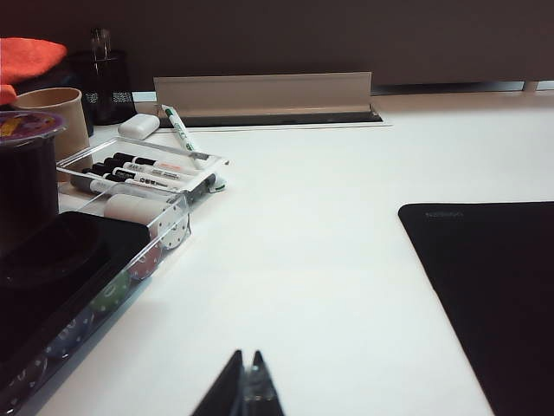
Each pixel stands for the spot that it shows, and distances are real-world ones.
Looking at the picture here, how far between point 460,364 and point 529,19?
650mm

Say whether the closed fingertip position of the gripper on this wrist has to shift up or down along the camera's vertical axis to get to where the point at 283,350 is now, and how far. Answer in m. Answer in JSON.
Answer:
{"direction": "down", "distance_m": 0.057}

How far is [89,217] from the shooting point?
311mm

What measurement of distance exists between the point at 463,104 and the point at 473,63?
0.080 metres

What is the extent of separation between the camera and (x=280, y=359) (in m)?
0.257

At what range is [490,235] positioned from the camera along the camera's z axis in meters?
0.362

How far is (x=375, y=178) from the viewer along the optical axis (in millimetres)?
463

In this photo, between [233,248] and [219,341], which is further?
[233,248]

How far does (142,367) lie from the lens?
0.833ft

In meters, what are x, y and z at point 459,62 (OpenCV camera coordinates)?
(0.306, -0.256, 0.691)

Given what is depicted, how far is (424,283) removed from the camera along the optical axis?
0.314m

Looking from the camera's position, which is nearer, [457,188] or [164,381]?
[164,381]

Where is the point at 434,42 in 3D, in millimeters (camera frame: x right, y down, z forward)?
(255, -283, 669)

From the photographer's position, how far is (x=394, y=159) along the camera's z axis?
0.505m

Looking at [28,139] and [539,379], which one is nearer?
[539,379]

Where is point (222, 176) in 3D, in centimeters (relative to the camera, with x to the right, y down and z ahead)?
(-7.5, -4.0, 47.7)

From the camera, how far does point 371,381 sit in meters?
0.243

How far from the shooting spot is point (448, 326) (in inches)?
10.93

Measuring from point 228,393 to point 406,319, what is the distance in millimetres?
229

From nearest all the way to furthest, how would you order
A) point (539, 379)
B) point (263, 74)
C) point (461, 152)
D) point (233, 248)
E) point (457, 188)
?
point (539, 379)
point (233, 248)
point (457, 188)
point (461, 152)
point (263, 74)

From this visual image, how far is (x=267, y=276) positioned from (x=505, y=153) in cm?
37.8

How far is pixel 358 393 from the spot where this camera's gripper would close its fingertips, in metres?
0.168

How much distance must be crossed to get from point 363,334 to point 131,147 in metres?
0.374

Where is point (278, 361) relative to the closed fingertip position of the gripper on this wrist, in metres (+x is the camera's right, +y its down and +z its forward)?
(0.005, 0.061, 0.161)

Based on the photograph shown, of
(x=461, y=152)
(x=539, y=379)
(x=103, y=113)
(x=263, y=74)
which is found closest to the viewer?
(x=539, y=379)

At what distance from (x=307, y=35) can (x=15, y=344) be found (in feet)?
1.976

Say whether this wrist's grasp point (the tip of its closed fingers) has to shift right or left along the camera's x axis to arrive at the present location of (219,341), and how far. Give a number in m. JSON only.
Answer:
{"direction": "left", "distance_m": 0.035}
